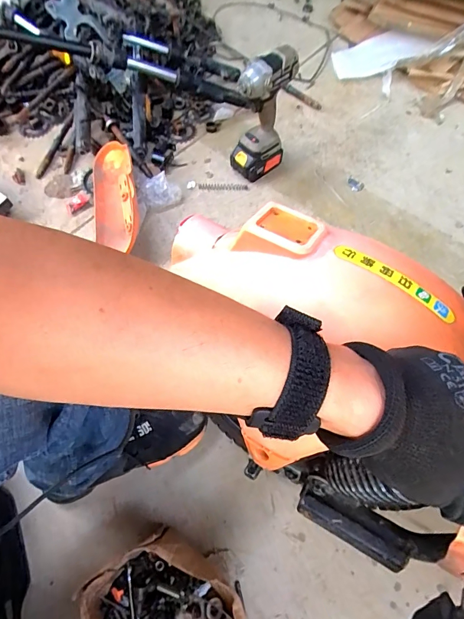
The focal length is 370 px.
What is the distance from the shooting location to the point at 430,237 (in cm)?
82.0

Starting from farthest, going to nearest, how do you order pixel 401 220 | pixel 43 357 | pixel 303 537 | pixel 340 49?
1. pixel 340 49
2. pixel 401 220
3. pixel 303 537
4. pixel 43 357

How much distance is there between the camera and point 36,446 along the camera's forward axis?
0.792ft

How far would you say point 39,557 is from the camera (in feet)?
1.804

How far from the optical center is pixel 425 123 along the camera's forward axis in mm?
1001

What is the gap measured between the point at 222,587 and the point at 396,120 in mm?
1114

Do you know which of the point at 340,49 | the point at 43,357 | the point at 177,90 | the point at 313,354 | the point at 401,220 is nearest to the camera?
the point at 43,357

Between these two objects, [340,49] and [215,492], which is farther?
[340,49]

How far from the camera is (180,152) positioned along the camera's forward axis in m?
0.920

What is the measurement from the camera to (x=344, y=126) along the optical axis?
0.981 m

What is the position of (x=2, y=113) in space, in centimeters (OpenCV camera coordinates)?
(-59.4, -50.7, 94.7)

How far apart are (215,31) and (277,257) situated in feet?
3.838

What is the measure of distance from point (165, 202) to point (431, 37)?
92.9 cm

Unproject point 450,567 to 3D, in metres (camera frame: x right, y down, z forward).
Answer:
(0.187, 0.221, 0.314)

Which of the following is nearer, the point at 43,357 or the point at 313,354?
the point at 43,357

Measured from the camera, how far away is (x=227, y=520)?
1.883 ft

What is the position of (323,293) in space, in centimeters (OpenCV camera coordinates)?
(7.3, -1.3, 28.9)

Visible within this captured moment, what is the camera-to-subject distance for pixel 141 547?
1.556 ft

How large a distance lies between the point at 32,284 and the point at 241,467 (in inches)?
21.66

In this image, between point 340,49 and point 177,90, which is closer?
point 177,90

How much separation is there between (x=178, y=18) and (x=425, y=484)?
1.359 m

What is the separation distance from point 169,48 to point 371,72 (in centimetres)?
58.5

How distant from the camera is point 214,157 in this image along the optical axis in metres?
0.918
